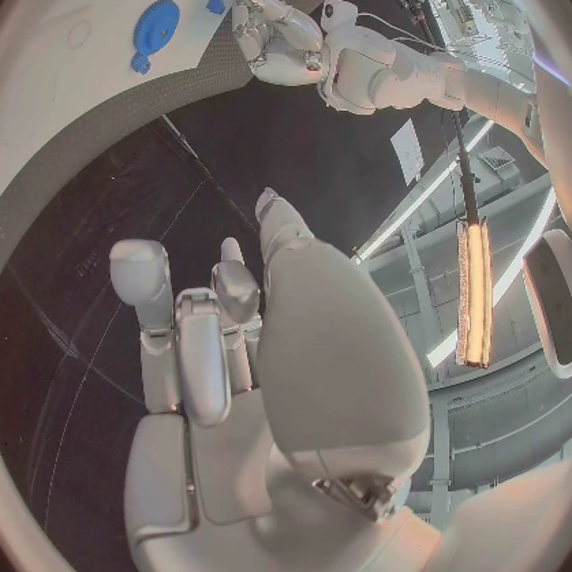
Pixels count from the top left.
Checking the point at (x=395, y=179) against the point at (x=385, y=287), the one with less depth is the point at (x=395, y=179).
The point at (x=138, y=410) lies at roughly 49.4 centimetres from the camera.
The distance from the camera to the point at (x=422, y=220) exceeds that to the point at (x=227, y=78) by 230.7 centimetres.
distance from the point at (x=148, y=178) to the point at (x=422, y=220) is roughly 372.9 centimetres
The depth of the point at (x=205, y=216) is 79.7 centimetres.
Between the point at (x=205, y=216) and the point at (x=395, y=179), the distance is 117.2 centimetres.
